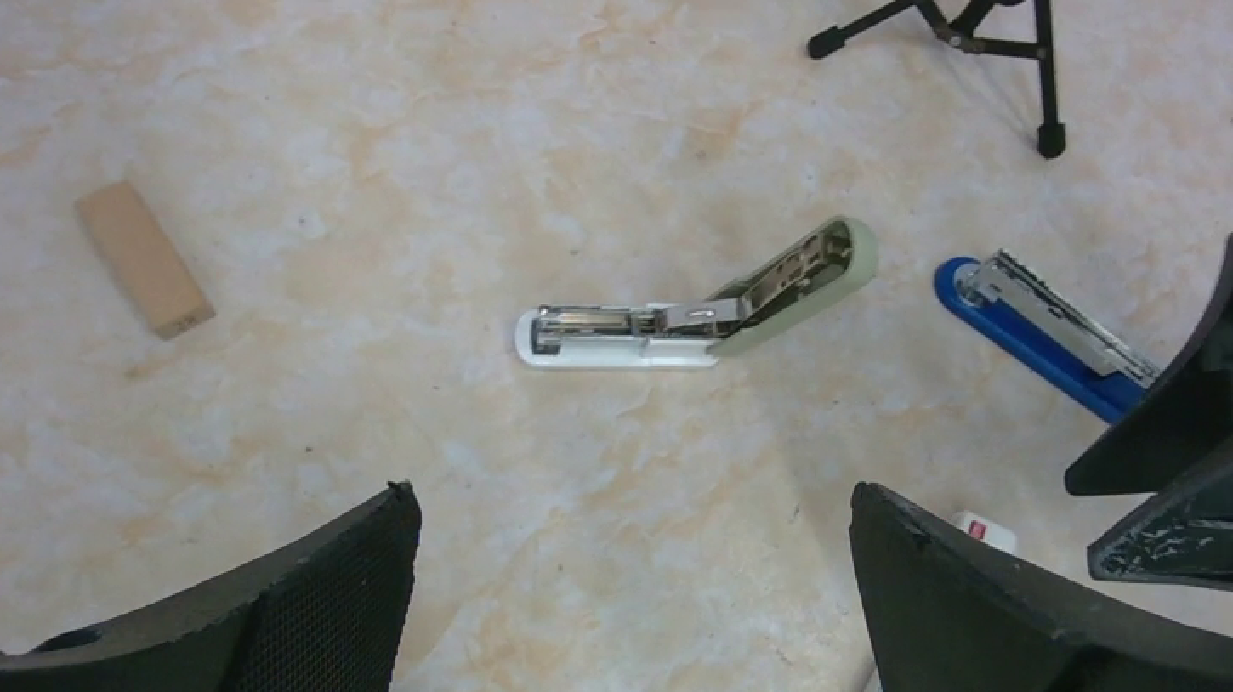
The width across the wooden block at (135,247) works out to 0.028 m.
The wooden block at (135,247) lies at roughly 0.334 m from the camera.
